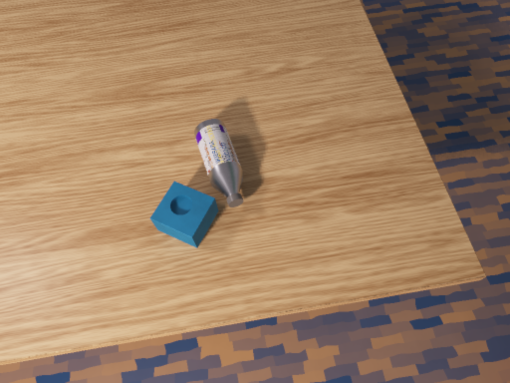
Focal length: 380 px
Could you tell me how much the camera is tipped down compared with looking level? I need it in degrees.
~62°

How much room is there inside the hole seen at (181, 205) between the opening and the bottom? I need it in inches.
~0.4 in

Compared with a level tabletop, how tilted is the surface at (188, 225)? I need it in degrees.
~0°

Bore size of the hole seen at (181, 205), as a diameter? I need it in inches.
~1.6 in

